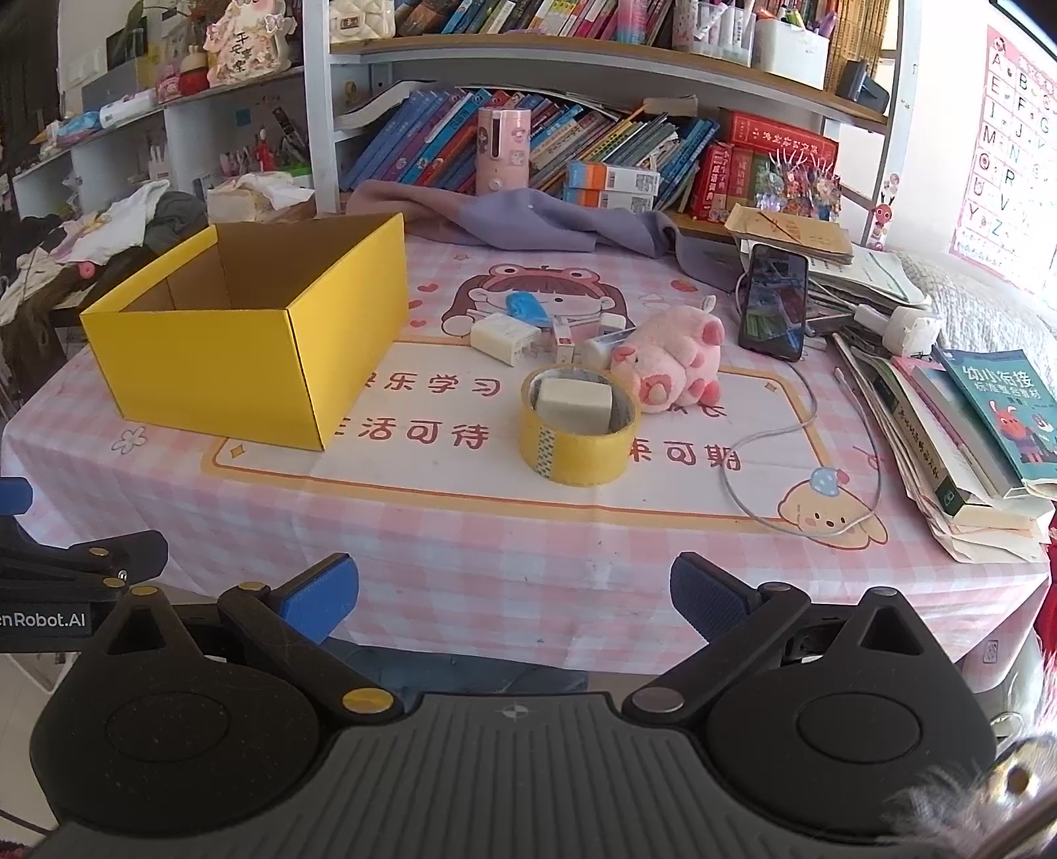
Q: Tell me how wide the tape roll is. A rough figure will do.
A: 8 cm
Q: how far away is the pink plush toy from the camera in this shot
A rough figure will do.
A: 37 cm
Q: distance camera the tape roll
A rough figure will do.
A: 33 cm
